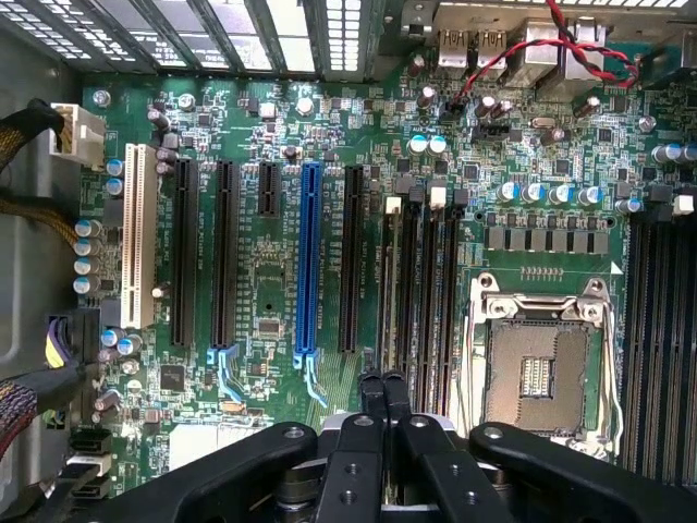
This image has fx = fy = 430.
From the camera's point of view, is the point at (x=340, y=471) or the point at (x=27, y=270) farther away? Answer: the point at (x=27, y=270)
Along the viewing direction, how far away is the point at (x=496, y=469)? Answer: about 97 millimeters
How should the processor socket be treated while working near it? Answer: Avoid touching its delicate contacts
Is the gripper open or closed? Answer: Closed
What's the depth of the spot near (x=389, y=295) in this frame? Answer: about 211 millimeters
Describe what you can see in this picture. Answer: A black gripper reaches over a green computer motherboard with an empty processor socket, rows of memory slots, several expansion slots including a blue one, and cables at the edges.
